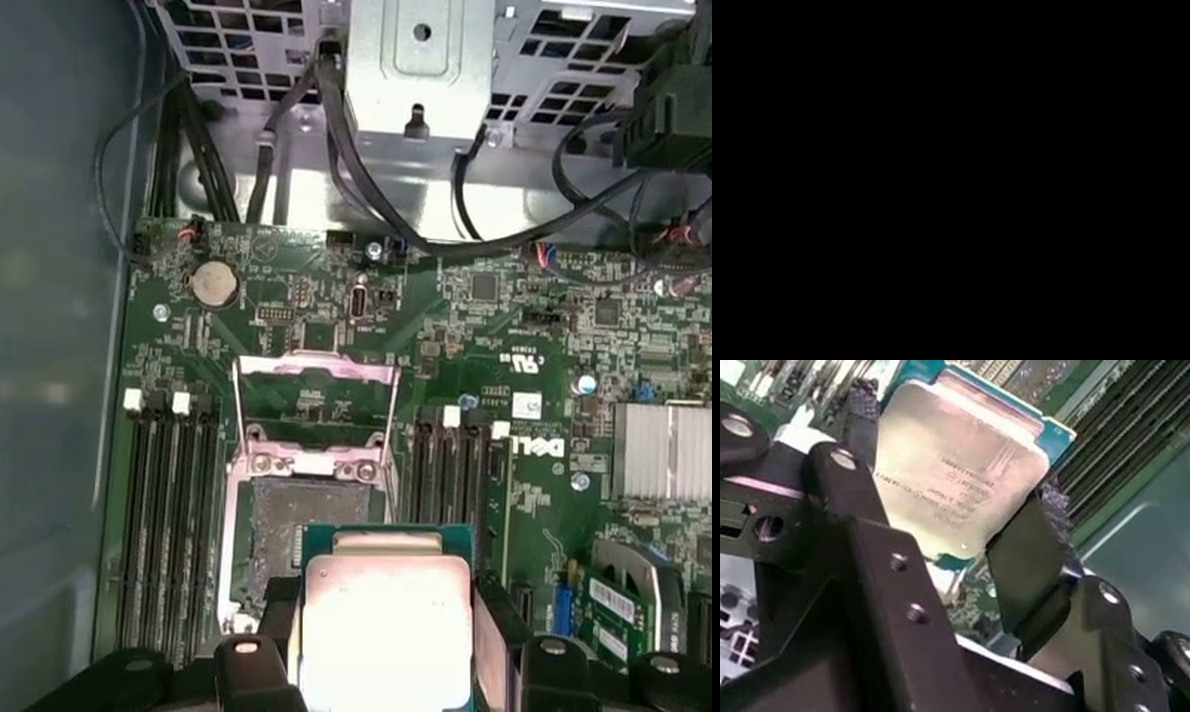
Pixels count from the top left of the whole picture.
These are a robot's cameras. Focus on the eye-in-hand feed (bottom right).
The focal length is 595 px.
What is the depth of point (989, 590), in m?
0.313
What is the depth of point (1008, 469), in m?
0.144
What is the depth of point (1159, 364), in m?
0.240
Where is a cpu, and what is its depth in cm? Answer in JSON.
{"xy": [968, 447], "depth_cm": 14.1}
